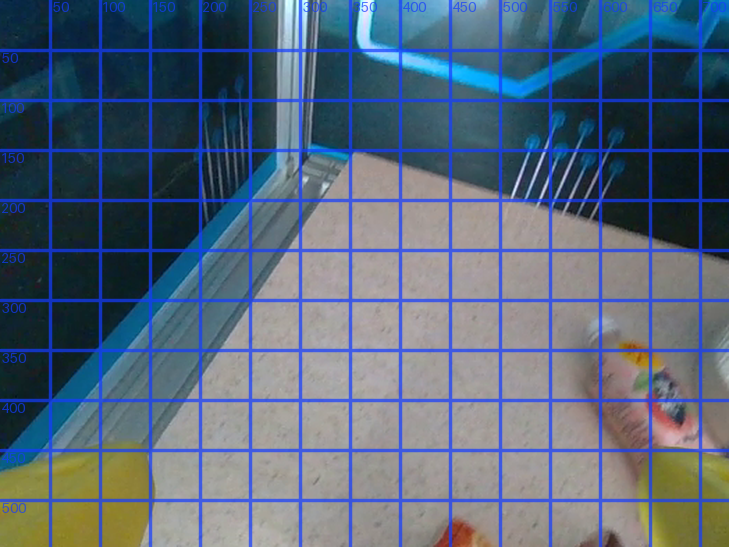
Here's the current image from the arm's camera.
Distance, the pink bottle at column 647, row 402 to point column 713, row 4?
approx 16.3 in
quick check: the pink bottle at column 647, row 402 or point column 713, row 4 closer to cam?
The pink bottle at column 647, row 402 is closer.
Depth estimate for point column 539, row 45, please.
Point column 539, row 45 sits about 24.2 in away.
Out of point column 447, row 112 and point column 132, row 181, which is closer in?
Point column 132, row 181, it seems.
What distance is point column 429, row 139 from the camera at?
Estimated at 29.0 in.
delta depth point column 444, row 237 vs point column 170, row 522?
Point column 444, row 237 is farther by 10.7 in.
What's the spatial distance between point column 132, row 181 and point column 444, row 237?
approx 14.0 in
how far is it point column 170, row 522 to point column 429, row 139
They're about 21.6 in apart.
